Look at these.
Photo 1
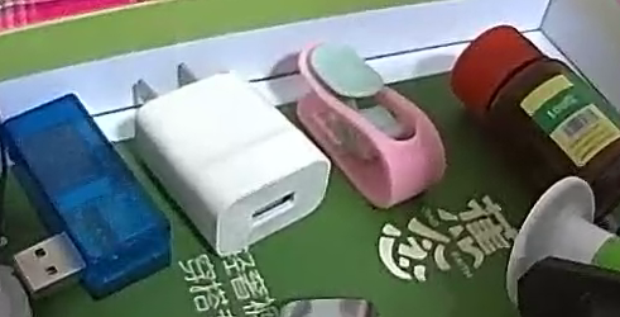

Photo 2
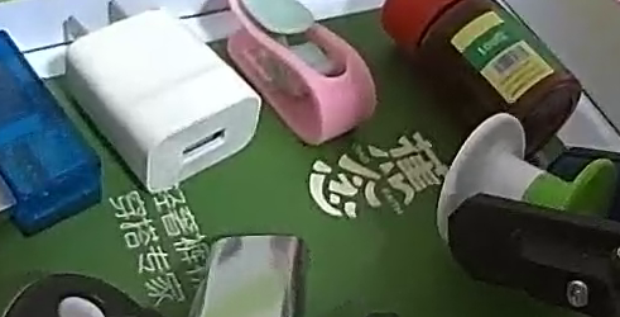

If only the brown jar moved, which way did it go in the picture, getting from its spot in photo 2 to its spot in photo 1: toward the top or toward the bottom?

Toward the bottom

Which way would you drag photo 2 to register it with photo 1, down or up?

Down

